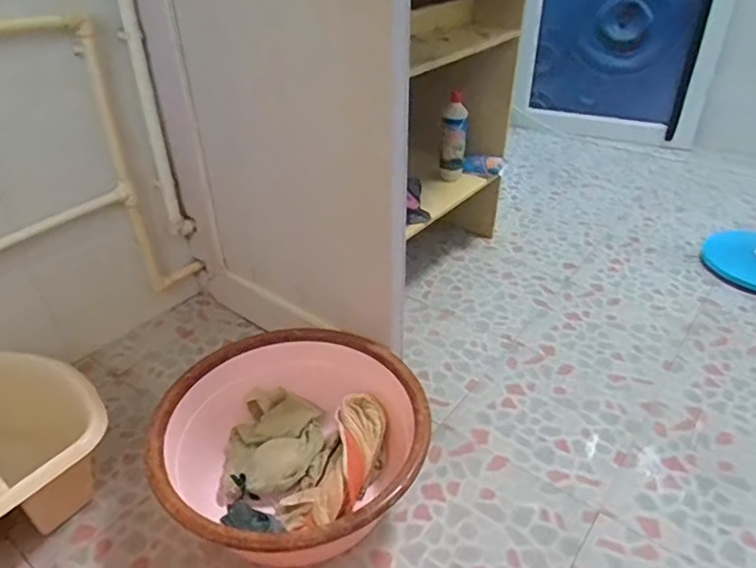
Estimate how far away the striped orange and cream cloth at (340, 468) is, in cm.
89.9
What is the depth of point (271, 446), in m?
0.93
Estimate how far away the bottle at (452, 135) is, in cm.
134.9
